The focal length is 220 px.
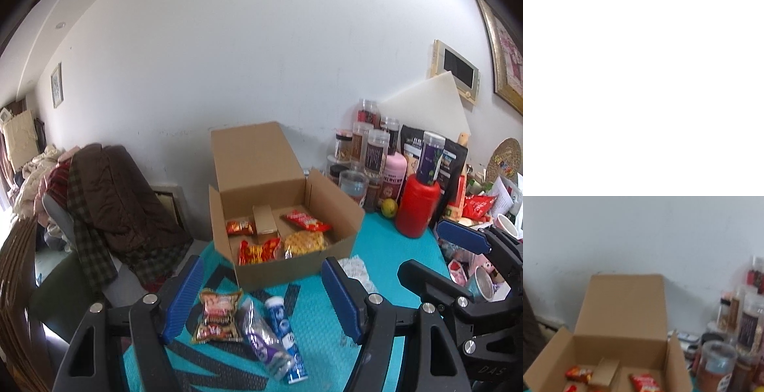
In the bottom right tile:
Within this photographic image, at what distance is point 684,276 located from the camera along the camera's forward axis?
0.661m

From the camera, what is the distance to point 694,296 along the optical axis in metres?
0.656

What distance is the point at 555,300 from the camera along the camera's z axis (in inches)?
40.11

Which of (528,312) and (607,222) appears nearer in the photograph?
(607,222)

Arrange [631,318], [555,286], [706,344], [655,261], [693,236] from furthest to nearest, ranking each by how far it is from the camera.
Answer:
[555,286] → [655,261] → [693,236] → [631,318] → [706,344]

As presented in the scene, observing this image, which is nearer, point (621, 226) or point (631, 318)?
point (631, 318)

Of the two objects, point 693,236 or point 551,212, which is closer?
point 693,236

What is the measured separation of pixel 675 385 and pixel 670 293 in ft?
1.205

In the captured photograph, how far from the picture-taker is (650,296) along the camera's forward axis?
0.626m

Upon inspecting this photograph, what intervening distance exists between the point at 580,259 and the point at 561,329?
1.492ft

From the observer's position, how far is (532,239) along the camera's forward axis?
102.0 cm

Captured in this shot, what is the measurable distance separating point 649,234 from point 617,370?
0.426 metres

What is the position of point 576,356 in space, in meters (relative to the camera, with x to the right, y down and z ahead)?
(-0.168, 0.158, 0.528)

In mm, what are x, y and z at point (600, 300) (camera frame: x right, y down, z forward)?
(-119, 17, 607)

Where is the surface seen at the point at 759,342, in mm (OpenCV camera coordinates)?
(246, 84, 407)

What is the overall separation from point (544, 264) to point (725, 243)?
828 mm

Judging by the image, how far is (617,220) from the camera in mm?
738

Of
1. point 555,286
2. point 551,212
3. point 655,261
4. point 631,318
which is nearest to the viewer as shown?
point 631,318

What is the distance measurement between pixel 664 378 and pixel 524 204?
1068 mm

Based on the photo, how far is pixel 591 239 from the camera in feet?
2.680

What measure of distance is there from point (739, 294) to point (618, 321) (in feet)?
0.987

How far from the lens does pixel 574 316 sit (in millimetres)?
971

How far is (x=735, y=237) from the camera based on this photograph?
1.814ft
